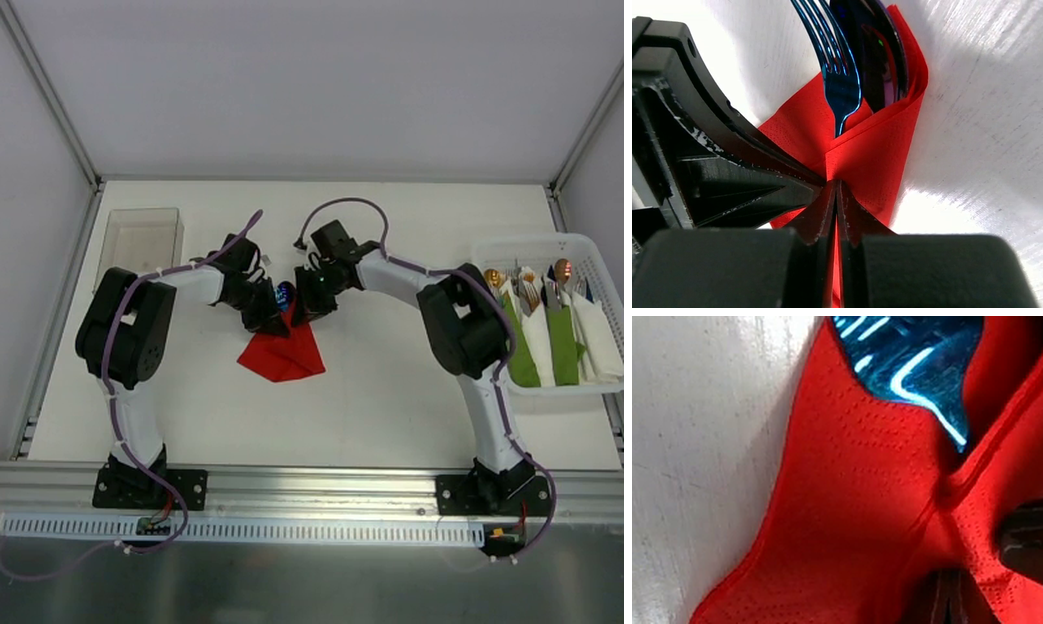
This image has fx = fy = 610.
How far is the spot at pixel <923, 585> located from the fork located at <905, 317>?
2.6 inches
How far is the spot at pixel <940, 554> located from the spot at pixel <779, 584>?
1.4 inches
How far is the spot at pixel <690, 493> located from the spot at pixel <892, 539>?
1.6 inches
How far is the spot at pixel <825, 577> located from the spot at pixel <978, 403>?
1.8 inches
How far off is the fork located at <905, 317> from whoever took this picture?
3.6 inches
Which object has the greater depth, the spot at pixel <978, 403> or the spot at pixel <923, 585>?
the spot at pixel <923, 585>
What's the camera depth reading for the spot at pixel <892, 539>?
4.8 inches
